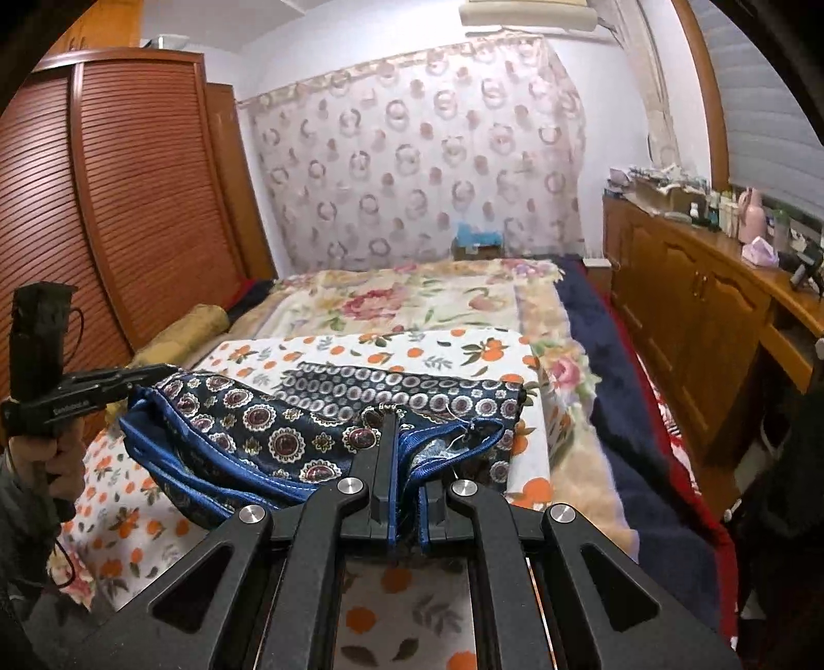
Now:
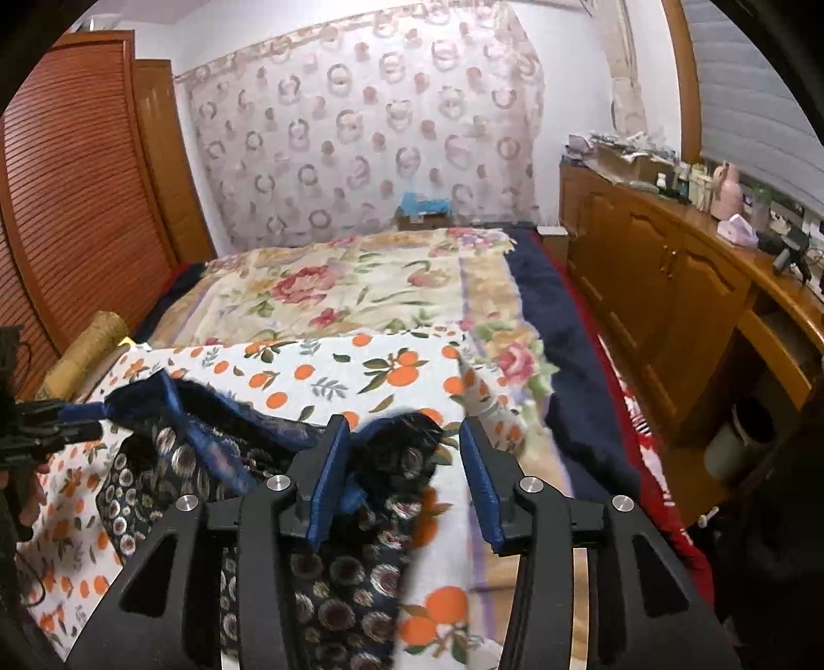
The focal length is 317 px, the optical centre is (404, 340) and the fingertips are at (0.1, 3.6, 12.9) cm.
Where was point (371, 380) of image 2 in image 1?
[469, 357]
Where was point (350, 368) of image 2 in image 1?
[451, 350]
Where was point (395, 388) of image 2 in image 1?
[488, 362]
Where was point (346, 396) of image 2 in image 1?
[451, 367]
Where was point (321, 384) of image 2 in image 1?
[431, 360]
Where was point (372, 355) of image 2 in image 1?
[467, 342]
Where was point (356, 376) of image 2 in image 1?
[457, 355]
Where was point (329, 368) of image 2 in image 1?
[435, 350]
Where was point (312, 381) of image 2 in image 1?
[423, 358]
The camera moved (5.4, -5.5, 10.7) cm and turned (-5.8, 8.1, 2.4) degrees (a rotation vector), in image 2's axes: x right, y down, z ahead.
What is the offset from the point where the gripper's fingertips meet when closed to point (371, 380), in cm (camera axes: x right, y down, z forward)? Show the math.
Same point in image 1: (469, 357)
Lens distortion: small
Corrected for the turn = (469, 357) rotated by (5.8, -8.1, -2.4) degrees = (423, 323)
Disparity in y = 323 − 380 = -57 px
Pixels from centre = 323 − 340 = -17 px
Depth = (focal length × move down − pixels from centre × move ahead) / disparity = (317 × (-5.5) − (-17) × 10.7) / (-57) = (-1743.5 − (-181.9)) / (-57) = -1561.6 / (-57) = 27.4 cm
Right of the camera = (x − centre x) × depth / focal length = (371 − 404) × 27.4 / 317 = -2.9 cm
Down from the camera = (y − centre y) × depth / focal length = (380 − 340) × 27.4 / 317 = 3.5 cm
Offset = (right, down, depth) − fingertips = (-2.9, 3.5, 27.4) − (0.1, 3.6, 12.9) = (-3.0, -0.1, 14.5) cm
Between the fingers? no
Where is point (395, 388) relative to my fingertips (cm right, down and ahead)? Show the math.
Same point in image 1: (488, 362)
Lens distortion: small
Corrected for the turn = (488, 362) rotated by (5.8, -8.1, -2.4) degrees = (442, 327)
Disparity in y = 327 − 388 = -61 px
Pixels from centre = 327 − 340 = -13 px
Depth = (focal length × move down − pixels from centre × move ahead) / disparity = (317 × (-5.5) − (-13) × 10.7) / (-61) = (-1743.5 − (-139.1)) / (-61) = -1604.4 / (-61) = 26.3 cm
Right of the camera = (x − centre x) × depth / focal length = (395 − 404) × 26.3 / 317 = -0.7 cm
Down from the camera = (y − centre y) × depth / focal length = (388 − 340) × 26.3 / 317 = 4.0 cm
Offset = (right, down, depth) − fingertips = (-0.7, 4.0, 26.3) − (0.1, 3.6, 12.9) = (-0.8, 0.4, 13.4) cm
Between the fingers? no
